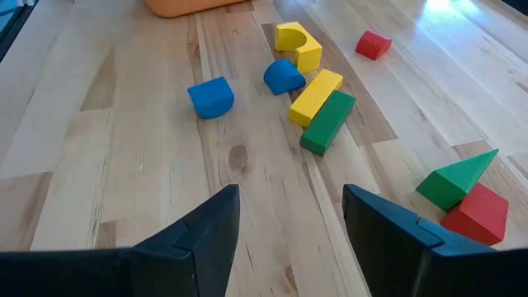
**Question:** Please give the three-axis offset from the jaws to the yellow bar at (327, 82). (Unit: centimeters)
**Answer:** right by 5.0; up by 2.3; forward by 19.1

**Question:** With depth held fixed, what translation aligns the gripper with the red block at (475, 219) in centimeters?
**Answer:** right by 13.0; down by 5.3

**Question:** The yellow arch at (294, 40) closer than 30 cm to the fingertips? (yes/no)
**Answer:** yes

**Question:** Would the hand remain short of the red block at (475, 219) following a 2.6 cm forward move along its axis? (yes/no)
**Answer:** yes

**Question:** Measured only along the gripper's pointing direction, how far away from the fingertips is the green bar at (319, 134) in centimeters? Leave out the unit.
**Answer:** 13.1

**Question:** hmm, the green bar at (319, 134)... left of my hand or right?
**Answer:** right

